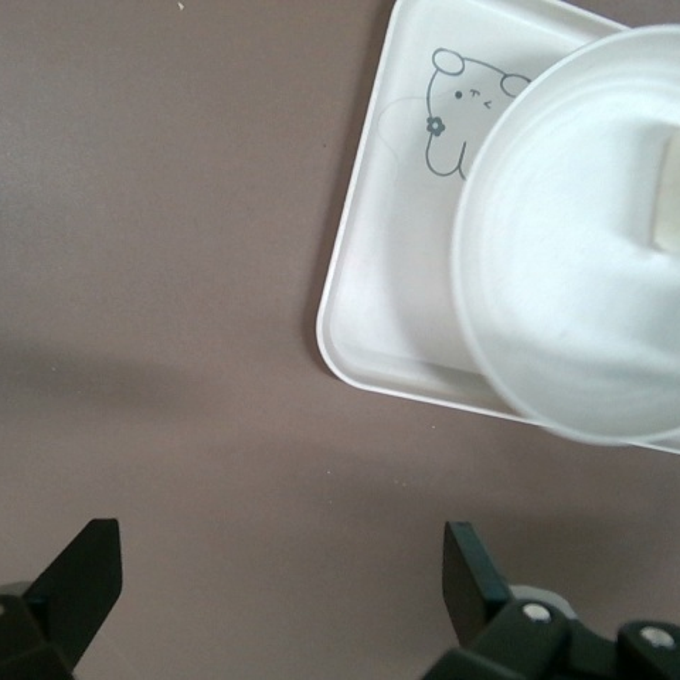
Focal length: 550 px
- alignment move for the tray near (458, 57), in centimeters? Format: JSON Count left and up as positive.
- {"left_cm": -8.5, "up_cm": 20.2}
- Is the gripper going to be short of the tray near (458, 57) even after moving 30 centimeters in the direction it points? Format: JSON
- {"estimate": false}
